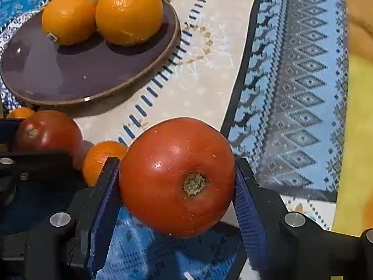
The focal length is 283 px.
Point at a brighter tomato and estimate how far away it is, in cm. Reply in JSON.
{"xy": [177, 176], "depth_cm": 9.2}
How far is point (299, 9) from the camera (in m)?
0.222
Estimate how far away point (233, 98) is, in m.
0.210
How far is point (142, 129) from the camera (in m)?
0.209
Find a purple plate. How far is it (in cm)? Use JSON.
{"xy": [74, 74], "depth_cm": 26.1}
